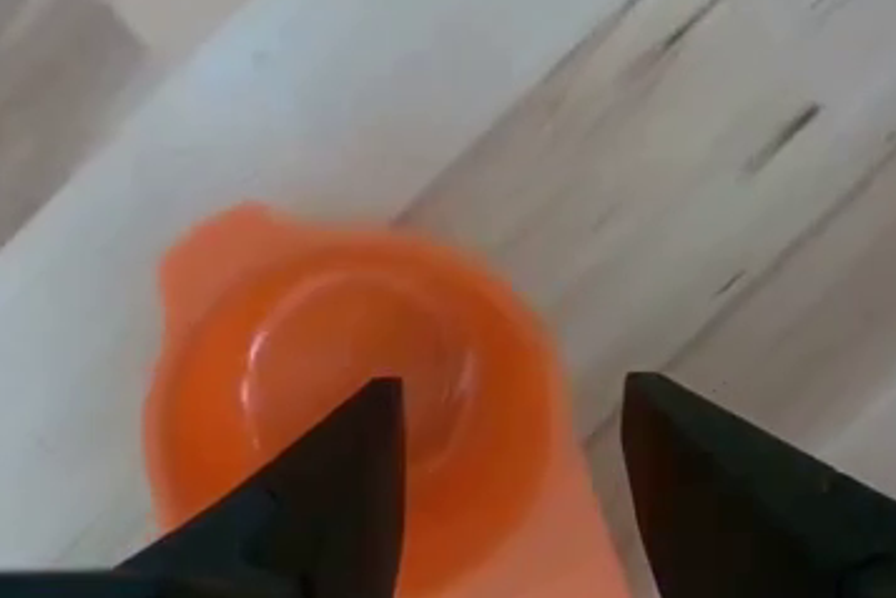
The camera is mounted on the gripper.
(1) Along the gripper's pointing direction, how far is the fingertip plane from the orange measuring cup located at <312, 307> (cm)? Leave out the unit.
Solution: 3.0
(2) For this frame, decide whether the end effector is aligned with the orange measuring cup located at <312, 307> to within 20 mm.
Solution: no
